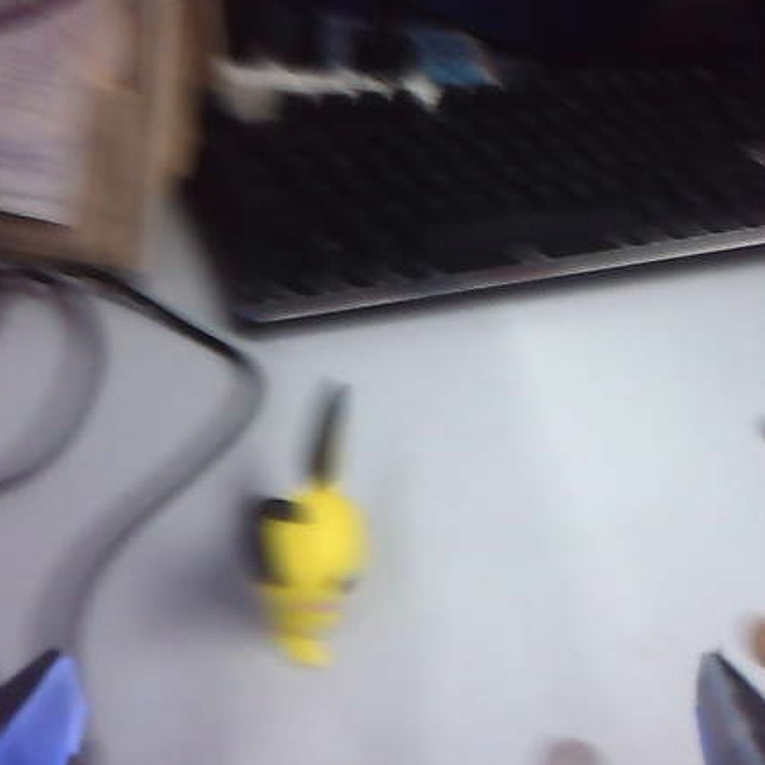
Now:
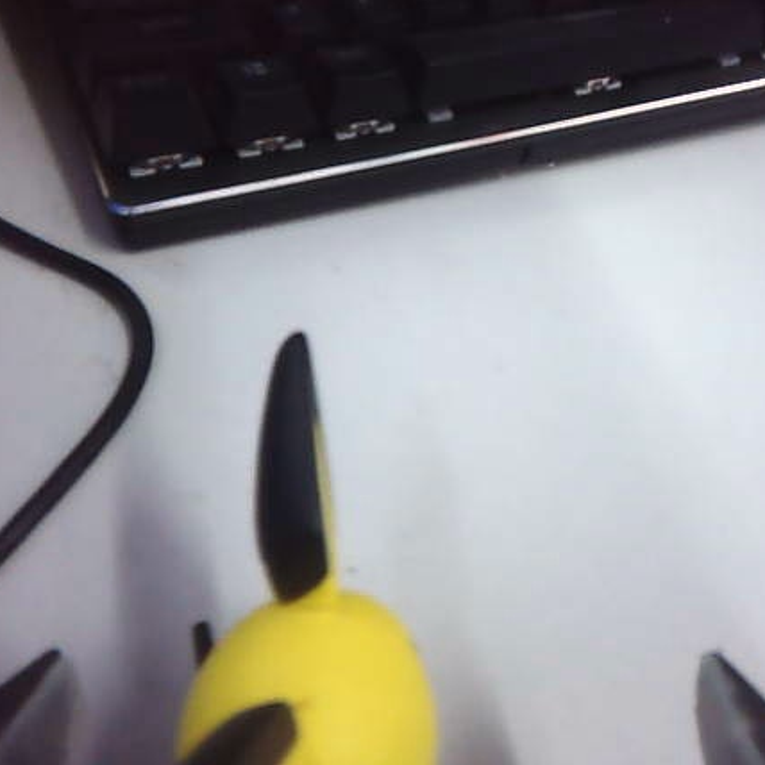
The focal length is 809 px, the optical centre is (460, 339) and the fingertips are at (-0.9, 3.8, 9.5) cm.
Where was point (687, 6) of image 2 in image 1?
[592, 212]
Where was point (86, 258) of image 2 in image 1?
[228, 344]
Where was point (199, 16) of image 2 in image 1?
[302, 215]
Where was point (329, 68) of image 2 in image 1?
[373, 246]
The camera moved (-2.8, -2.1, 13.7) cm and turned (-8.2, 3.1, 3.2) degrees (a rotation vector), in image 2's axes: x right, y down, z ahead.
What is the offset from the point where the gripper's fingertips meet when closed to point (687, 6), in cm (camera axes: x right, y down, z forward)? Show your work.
Match in image 1: (592, 212)
Lens distortion: small
Without the rotation = (592, 212) rotated by (8.2, -3.1, -3.2) degrees = (540, 85)
Parallax in x = 540 - 687 = -147 px
Pixels from centre = 540 - 460 = 80 px
Depth = (focal length * move right - pixels from centre * move ahead) / parallax = (809 * (-2.8) - 80 * 13.7) / (-147) = (-2265.2 - 1096) / (-147) = -3361.2 / (-147) = 22.9 cm
Right of the camera = (x - centre x) * depth / focal length = (687 - 460) * 22.9 / 809 = 6.4 cm
Down from the camera = (y - centre y) * depth / focal length = (6 - 339) * 22.9 / 809 = -9.4 cm
Offset = (right, down, depth) - fingertips = (6.4, -9.4, 22.9) - (-0.9, 3.8, 9.5) = (7.3, -13.2, 13.4) cm
Would closing now pinch that exact spot? no
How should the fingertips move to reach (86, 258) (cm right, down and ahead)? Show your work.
Match in image 1: (228, 344)
Lens distortion: small
Without the rotation = (228, 344) rotated by (8.2, -3.1, -3.2) degrees = (175, 241)
Parallax in x = 175 - 86 = 89 px
Pixels from centre = 175 - 460 = -285 px
Depth = (focal length * move right - pixels from centre * move ahead) / parallax = (809 * (-2.8) - (-285) * 13.7) / 89 = (-2265.2 - (-3904.5)) / 89 = 1639.3 / 89 = 18.4 cm
Right of the camera = (x - centre x) * depth / focal length = (86 - 460) * 18.4 / 809 = -8.5 cm
Down from the camera = (y - centre y) * depth / focal length = (258 - 339) * 18.4 / 809 = -1.8 cm
Offset = (right, down, depth) - fingertips = (-8.5, -1.8, 18.4) - (-0.9, 3.8, 9.5) = (-7.6, -5.6, 8.9) cm
Would closing now pinch that exact spot? no
